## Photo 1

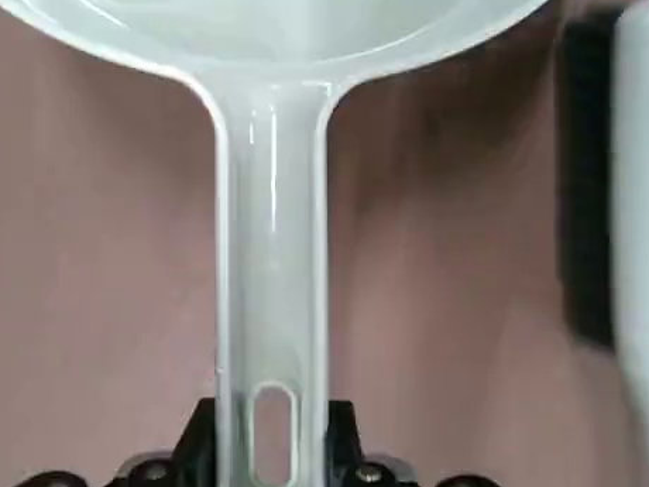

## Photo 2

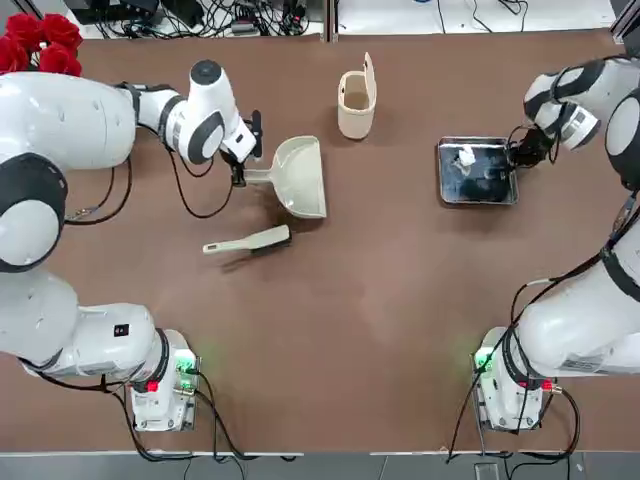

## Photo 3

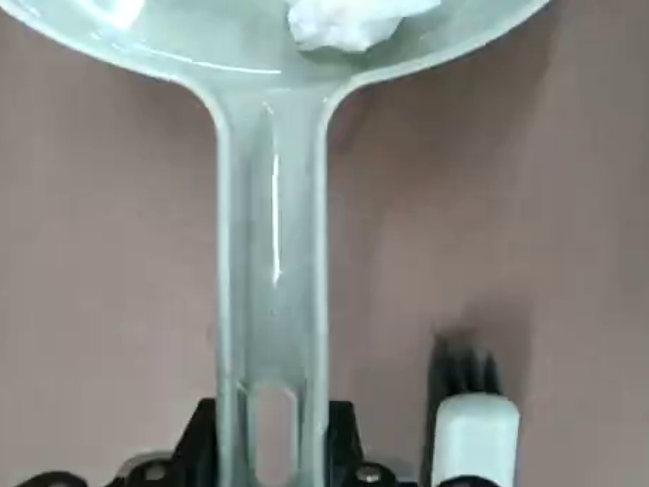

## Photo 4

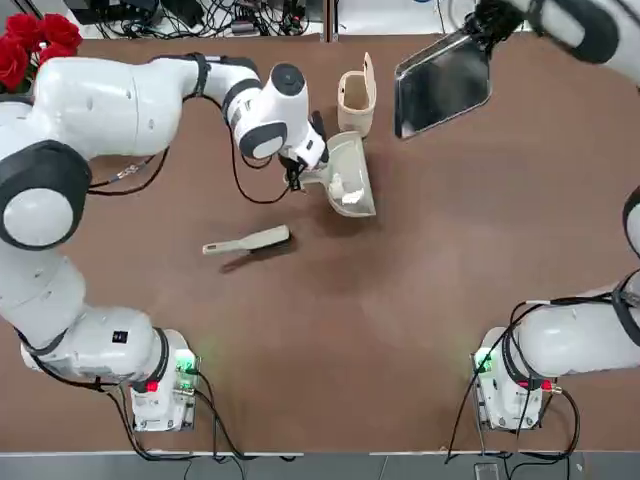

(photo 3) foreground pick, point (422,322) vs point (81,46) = Point (81,46).
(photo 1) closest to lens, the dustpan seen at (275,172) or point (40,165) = The dustpan seen at (275,172).
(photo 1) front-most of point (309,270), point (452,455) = Point (309,270).
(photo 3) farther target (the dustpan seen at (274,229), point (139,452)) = Point (139,452).
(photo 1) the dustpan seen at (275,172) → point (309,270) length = 3 cm.
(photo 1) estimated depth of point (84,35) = 15 cm.
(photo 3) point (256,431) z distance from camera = 15 cm.
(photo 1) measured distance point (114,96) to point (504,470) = 26 cm.
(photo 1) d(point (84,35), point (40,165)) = 11 cm.
